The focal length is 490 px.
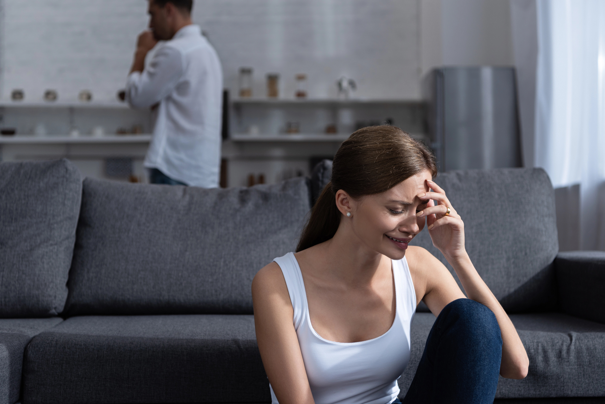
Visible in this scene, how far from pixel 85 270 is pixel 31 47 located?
4.24 meters

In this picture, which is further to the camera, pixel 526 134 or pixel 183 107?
pixel 526 134

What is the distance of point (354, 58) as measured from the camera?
4973mm

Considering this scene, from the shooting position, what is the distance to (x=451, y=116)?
3939 mm

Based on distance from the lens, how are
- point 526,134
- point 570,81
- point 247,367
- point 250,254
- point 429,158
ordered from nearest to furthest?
point 429,158 < point 247,367 < point 250,254 < point 570,81 < point 526,134

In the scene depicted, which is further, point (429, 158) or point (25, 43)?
point (25, 43)

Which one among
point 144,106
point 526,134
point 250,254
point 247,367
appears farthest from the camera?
point 526,134

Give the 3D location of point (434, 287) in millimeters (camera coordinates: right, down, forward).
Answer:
(303, 197, 1132)

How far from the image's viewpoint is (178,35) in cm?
240

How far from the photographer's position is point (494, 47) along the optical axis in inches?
169

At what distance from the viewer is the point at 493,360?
91 cm

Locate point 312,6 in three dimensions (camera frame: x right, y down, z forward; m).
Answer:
(0.10, -1.97, 4.99)

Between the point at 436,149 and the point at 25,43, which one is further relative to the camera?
the point at 25,43

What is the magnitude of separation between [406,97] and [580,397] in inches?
158

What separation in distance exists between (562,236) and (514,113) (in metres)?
1.34

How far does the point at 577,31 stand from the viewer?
2.80 meters

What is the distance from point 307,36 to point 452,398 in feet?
15.0

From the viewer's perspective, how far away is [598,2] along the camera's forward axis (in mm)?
2635

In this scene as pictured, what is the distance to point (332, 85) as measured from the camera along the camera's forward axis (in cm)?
497

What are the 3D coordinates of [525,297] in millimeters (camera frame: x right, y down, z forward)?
(760, 326, 1679)

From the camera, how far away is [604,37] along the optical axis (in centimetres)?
262

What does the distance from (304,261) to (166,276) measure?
77 cm

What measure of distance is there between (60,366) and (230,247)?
0.65 m
